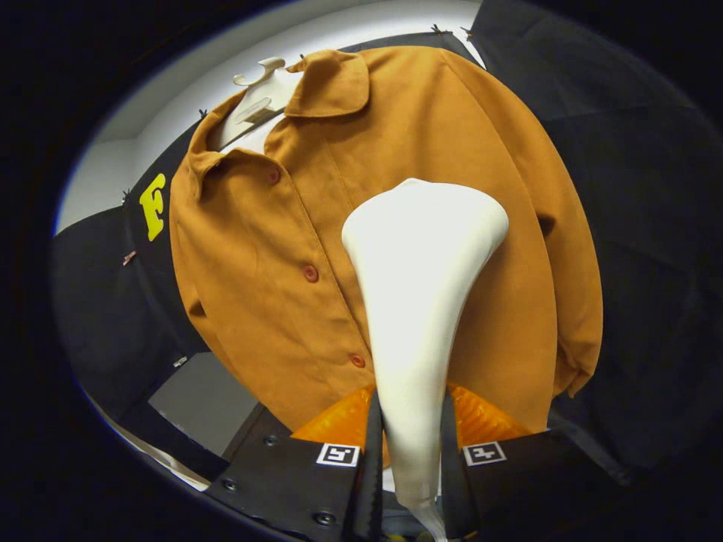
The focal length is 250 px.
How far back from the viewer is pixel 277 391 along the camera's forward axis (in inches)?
10.12

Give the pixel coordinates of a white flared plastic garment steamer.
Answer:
(419, 286)

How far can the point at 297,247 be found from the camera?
0.626ft

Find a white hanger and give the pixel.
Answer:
(260, 94)

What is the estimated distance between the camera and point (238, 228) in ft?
0.69

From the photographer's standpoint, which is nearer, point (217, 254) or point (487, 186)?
point (487, 186)

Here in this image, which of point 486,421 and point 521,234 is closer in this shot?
point 486,421

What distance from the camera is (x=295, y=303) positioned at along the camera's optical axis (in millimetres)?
210

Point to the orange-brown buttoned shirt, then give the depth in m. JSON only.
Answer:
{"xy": [279, 248], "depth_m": 0.199}

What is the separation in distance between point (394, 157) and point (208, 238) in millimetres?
207

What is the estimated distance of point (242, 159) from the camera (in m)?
0.18

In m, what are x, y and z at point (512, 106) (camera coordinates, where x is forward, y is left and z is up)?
(0.114, -0.098, 0.142)

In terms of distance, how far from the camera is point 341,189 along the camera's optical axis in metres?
0.17

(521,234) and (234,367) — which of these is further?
(234,367)

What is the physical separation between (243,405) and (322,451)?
327 millimetres

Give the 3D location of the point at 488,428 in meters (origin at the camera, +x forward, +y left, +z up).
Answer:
(0.072, -0.049, -0.076)

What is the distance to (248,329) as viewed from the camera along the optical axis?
0.24 metres

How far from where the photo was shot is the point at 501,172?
12.8cm

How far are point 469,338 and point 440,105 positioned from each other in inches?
7.86

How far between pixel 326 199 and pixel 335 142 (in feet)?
0.17
